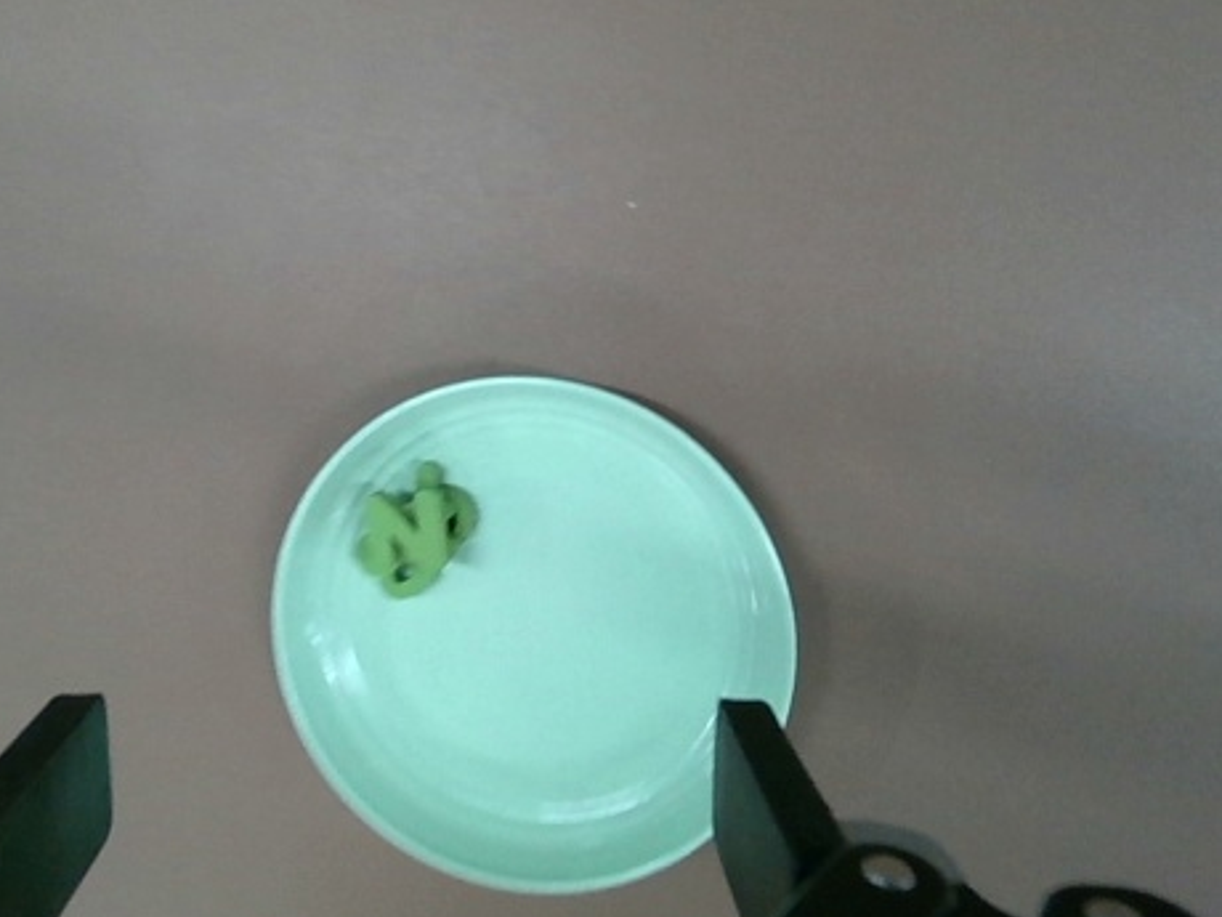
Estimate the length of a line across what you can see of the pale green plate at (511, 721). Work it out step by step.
Actual size: about 19.9 cm
Edge pixels: (391, 841), (665, 420)
Apparent size = sqrt((665 - 391)^2 + (841 - 420)^2) = 502 px
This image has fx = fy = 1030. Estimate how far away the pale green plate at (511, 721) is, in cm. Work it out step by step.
Distance = focal length * actual size / apparent size = 1030 * 19.9 / 502 = 40.8 cm
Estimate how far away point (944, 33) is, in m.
0.363
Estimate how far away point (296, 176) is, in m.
0.418
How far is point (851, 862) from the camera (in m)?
0.107
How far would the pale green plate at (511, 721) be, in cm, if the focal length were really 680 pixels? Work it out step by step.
Distance = focal length * actual size / apparent size = 680 * 19.9 / 502 = 27.0 cm
